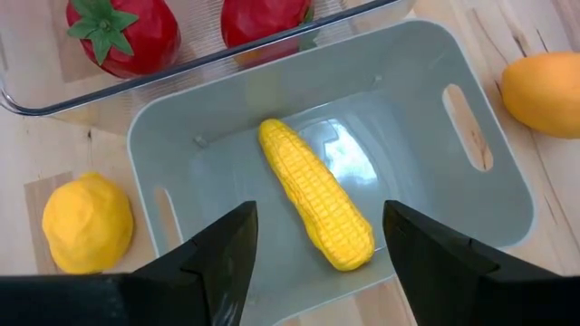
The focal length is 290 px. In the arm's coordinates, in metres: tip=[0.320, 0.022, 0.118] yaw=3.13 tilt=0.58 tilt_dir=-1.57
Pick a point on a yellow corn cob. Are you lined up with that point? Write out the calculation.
Yellow corn cob: pixel (313, 195)
Going straight down, the gripper lands at: (309, 223)
Gap right in the image ≈ 0.002 m
Gap up in the image ≈ 0.018 m
Image right, in the arm's axes = (cos(yaw), sin(yaw)) = (cos(3.13), sin(3.13)) = (-1.000, 0.012)
Image up, in the arm's axes = (-sin(yaw), cos(yaw)) = (-0.012, -1.000)
Move = gap right · image right + gap up · image up = 0.002 · (-1.000, 0.012) + 0.018 · (-0.012, -1.000) = (-0.002, -0.018) m
New position = tip + move = (0.320, 0.022) + (-0.002, -0.018) = (0.318, 0.004) m
Length of the move = √((-0.002)² + (-0.018)²) = 0.018 m
Lined up (within 0.02 m)? 0.018 < 0.02, so yes
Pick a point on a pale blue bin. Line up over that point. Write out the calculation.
Pale blue bin: pixel (399, 118)
Going straight down, the gripper lands at: (309, 223)
Gap right in the image ≈ 0.074 m
Gap up in the image ≈ 0.085 m
Image right, in the arm's axes = (cos(yaw), sin(yaw)) = (cos(3.13), sin(3.13)) = (-1.000, 0.012)
Image up, in the arm's axes = (-sin(yaw), cos(yaw)) = (-0.012, -1.000)
Move = gap right · image right + gap up · image up = 0.074 · (-1.000, 0.012) + 0.085 · (-0.012, -1.000) = (-0.075, -0.084) m
New position = tip + move = (0.320, 0.022) + (-0.075, -0.084) = (0.245, -0.062) m
Length of the move = √((-0.075)² + (-0.084)²) = 0.113 m
Lined up before the move (within 0.02 m)? 0.113 ≥ 0.02, so no
